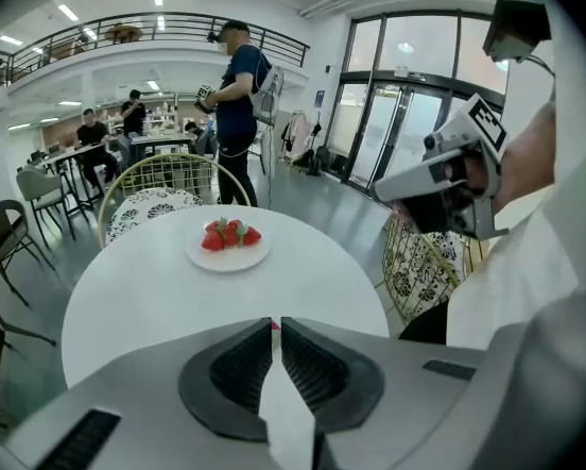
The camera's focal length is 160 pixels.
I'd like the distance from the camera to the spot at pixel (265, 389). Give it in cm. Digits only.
11.6
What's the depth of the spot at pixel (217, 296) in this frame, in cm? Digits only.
18.9
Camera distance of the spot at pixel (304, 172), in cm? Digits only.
399.5
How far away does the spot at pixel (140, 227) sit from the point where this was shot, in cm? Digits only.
25.0
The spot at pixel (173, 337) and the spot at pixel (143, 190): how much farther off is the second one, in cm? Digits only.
31.0
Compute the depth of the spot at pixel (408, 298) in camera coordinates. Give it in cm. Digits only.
43.0
